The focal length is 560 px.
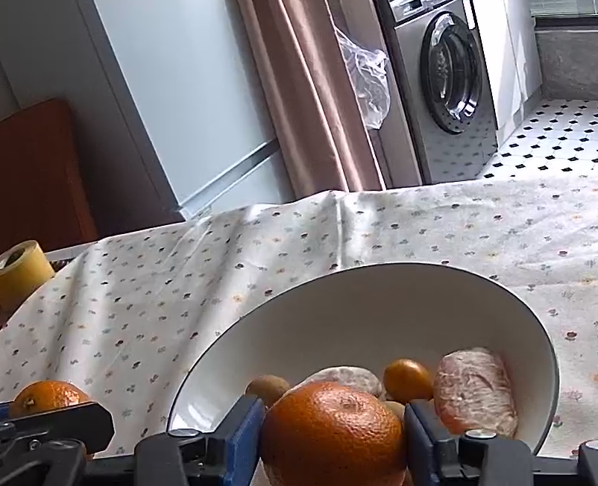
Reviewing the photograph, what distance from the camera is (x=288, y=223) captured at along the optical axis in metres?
0.538

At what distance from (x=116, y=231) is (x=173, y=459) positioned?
128.6 cm

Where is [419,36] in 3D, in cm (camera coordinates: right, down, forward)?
(38.0, -67.2, 168.7)

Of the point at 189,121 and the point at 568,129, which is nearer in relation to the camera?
the point at 189,121

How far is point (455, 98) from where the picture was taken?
1.887m

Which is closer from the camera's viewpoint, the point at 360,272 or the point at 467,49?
the point at 360,272

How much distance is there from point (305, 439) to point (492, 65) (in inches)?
89.74

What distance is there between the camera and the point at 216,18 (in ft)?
3.801

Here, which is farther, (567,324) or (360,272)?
(360,272)

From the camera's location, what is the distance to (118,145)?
1122 mm

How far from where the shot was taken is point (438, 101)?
181.3 centimetres

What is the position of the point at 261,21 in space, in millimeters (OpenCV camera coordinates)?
(-92, -512, 1213)

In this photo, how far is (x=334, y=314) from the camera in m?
0.355

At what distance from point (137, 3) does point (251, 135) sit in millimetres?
413

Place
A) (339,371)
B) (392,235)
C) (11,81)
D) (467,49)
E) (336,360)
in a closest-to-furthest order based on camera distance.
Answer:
(339,371) → (336,360) → (392,235) → (11,81) → (467,49)

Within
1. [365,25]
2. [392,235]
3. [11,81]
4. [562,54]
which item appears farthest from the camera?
[562,54]

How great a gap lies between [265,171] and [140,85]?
0.385 m

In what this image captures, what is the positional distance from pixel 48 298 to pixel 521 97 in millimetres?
2352

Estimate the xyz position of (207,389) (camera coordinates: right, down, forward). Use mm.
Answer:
(-55, 87, 323)

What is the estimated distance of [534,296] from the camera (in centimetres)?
34.3

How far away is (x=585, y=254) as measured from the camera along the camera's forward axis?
1.175 ft

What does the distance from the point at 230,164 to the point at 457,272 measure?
3.133ft

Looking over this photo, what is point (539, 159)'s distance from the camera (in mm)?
2059
